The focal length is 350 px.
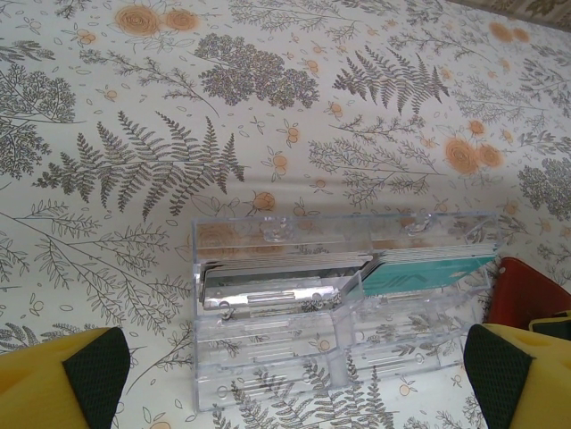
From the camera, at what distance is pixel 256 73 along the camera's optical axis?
0.351m

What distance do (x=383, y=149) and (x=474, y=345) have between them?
0.960 ft

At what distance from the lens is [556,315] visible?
309 mm

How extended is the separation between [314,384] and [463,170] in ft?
0.906

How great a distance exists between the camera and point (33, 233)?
0.791ft

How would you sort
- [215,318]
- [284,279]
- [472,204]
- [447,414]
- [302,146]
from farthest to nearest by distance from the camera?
[472,204], [302,146], [447,414], [215,318], [284,279]

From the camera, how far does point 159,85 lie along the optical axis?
1.034 feet

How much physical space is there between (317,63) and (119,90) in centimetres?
20.4

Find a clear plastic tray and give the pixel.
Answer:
(268, 357)

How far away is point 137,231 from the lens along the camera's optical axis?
0.857ft

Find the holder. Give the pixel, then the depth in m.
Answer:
[526, 290], 0.328 m

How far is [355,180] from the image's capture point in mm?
334

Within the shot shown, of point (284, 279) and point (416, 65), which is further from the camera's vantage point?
point (416, 65)

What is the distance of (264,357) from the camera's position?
9.93 inches

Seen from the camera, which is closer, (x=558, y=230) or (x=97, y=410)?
(x=97, y=410)

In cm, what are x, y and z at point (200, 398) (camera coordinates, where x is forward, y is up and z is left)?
(23.2, -12.3, 5.9)

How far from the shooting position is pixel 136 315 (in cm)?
24.0

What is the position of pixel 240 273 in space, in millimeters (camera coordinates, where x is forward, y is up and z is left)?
(176, -30, 24)

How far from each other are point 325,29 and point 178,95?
201 mm
